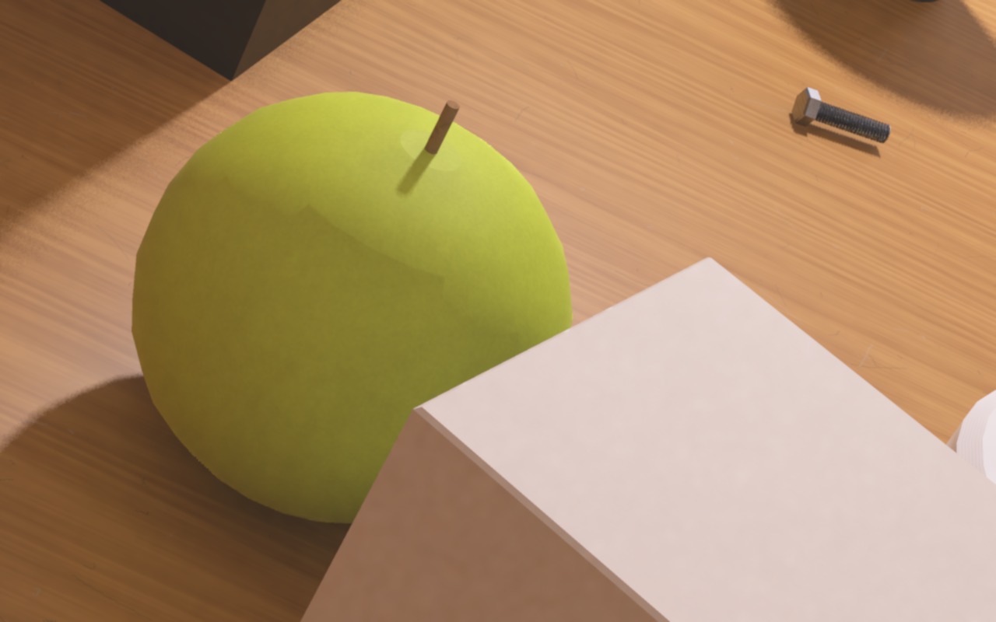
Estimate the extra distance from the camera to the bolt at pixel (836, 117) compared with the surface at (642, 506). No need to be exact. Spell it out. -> Thirty-two centimetres.
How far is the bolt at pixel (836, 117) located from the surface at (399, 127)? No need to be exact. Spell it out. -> Twenty-seven centimetres.
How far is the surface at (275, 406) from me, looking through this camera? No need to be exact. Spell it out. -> Forty centimetres.
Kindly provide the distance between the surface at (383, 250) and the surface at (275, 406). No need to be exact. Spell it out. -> Three centimetres.
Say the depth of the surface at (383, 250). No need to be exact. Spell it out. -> Thirty-nine centimetres.
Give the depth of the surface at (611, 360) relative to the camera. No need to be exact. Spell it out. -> Thirty-seven centimetres.
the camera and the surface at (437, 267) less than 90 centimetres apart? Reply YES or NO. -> YES.
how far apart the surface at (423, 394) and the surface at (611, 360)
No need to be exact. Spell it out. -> Four centimetres.
